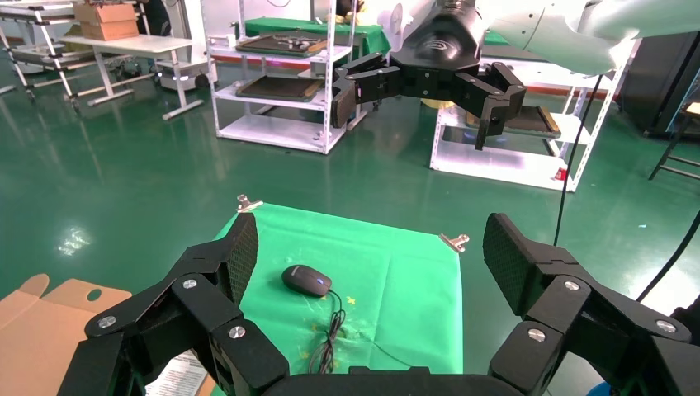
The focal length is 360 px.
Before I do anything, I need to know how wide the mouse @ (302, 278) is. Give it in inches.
2.0 in
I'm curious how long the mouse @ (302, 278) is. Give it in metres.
0.098 m
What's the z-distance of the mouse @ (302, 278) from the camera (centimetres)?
71.1 cm
